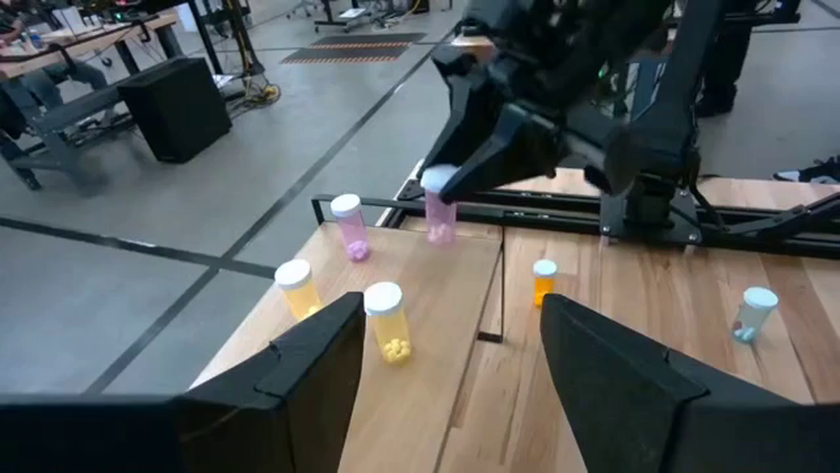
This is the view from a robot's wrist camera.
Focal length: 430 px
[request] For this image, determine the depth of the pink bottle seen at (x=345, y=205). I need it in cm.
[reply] 37.5 cm
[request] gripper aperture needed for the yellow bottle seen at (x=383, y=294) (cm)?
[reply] 2.2 cm
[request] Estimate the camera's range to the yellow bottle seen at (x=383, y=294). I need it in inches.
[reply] 11.0 in
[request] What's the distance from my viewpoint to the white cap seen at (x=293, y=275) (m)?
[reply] 0.310 m
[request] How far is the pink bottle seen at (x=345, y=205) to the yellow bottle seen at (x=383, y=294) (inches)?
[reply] 4.8 in
